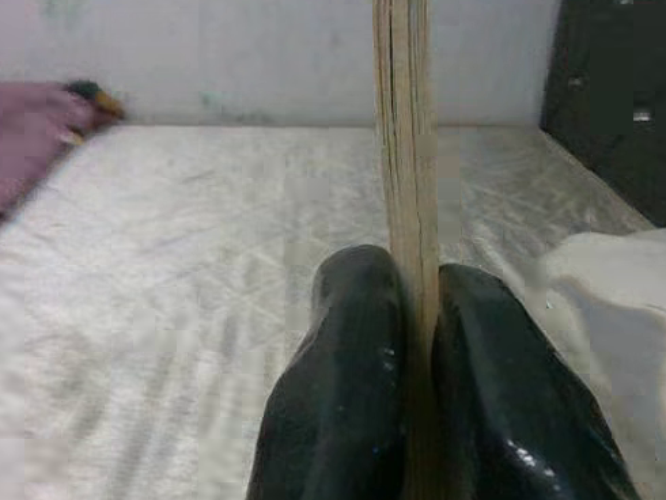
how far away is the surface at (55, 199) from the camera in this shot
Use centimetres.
Estimated at 103.0 cm.
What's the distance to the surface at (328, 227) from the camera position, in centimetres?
Somewhere near 94.1 cm.
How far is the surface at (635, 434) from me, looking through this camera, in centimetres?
Close to 55.6 cm.
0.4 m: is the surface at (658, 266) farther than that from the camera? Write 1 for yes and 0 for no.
1
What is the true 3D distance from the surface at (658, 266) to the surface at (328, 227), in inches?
~20.2 in
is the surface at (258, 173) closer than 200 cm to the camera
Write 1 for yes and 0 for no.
1
